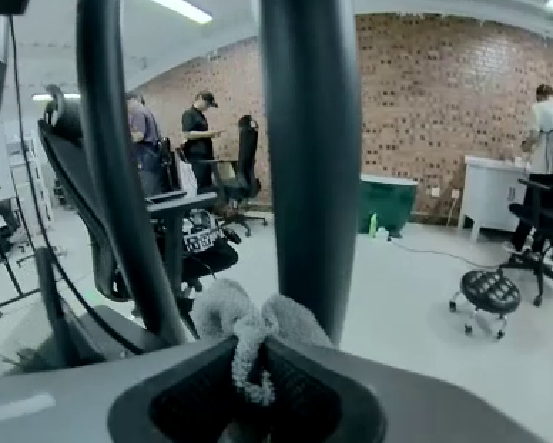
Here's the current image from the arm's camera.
Operator: Is the surface at <240, 113> out past 4 meters from the camera?
Robot: No
Operator: Give the depth of the surface at <285, 126> relative to the camera. Roughly is fine. Use a full sentence.
Robot: The camera is separated from the surface at <285, 126> by 0.1 meters.
Operator: Tell me how far it is between the surface at <285, 126> and the surface at <255, 248>. Roughly is fine. Use a full sentence.
Robot: A straight line from the surface at <285, 126> to the surface at <255, 248> would be 1.9 meters long.
Operator: What's the camera's distance to the surface at <228, 319>? Roughly is fine. Use a full sentence.
Robot: The camera sees the surface at <228, 319> at a depth of 0.1 meters.
Operator: How much further from the lens than the surface at <298, 74> is the surface at <255, 248>? Roughly is fine. Use a full sentence.
Robot: Relative to the surface at <298, 74>, the surface at <255, 248> is further back by 1.9 meters.
Operator: What's the camera's distance to the surface at <369, 148>? Roughly is fine. Use a full sentence.
Robot: The z-distance from the camera to the surface at <369, 148> is 2.4 meters.
Operator: distance camera the surface at <409, 86>
Roughly is fine. Use a full sentence.
Robot: The camera sees the surface at <409, 86> at a depth of 2.0 meters.
Operator: How far apart, point to point, are the surface at <409, 86> and the surface at <369, 148>? Roughly is fine. Use a full sentence.
Robot: The segment joining the surface at <409, 86> and the surface at <369, 148> has a length of 0.9 meters.
